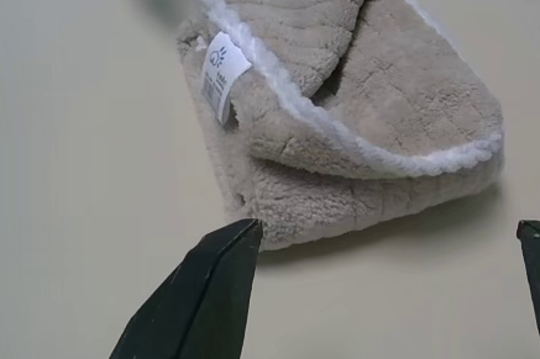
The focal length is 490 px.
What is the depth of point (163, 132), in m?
0.235
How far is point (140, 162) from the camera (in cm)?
22.2
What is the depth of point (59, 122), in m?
0.229
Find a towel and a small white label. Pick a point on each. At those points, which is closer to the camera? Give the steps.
Towel: at (394, 91), depth ≈ 22.7 cm
Small white label: at (226, 63), depth ≈ 20.3 cm
Depths: 20.3 < 22.7
Closer to the camera: small white label
